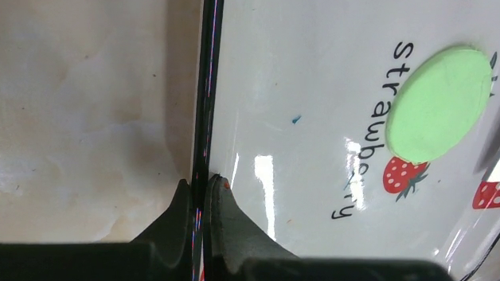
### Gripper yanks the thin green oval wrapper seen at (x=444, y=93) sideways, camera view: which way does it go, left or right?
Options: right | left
left

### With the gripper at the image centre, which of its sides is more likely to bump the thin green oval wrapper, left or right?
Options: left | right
right

